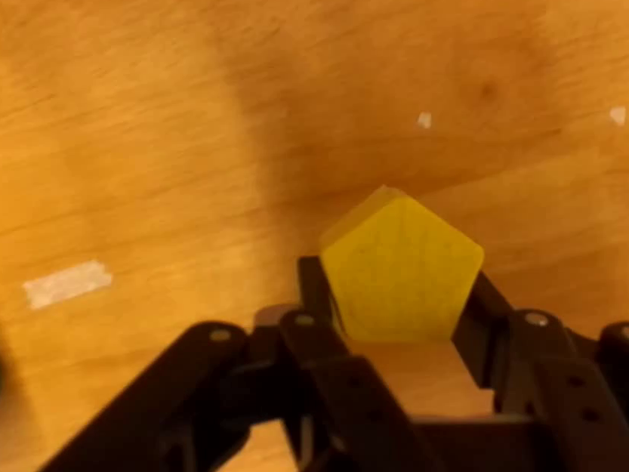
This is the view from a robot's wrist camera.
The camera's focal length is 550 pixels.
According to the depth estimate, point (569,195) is 22.1 centimeters from the camera.
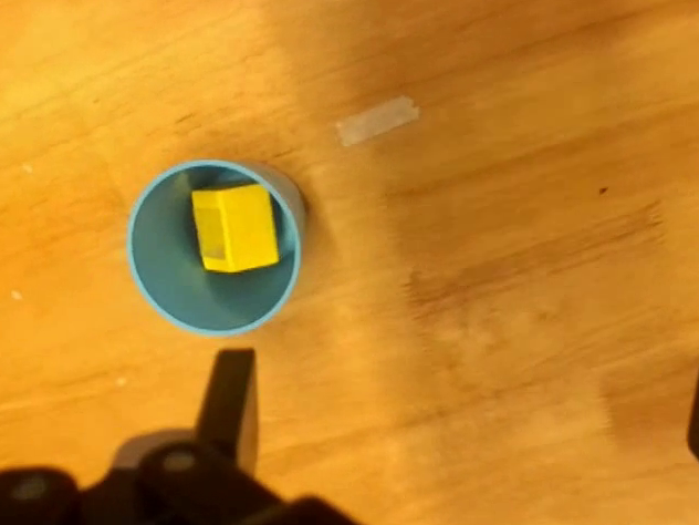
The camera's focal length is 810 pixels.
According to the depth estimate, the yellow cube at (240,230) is 42.2 centimeters from the camera.
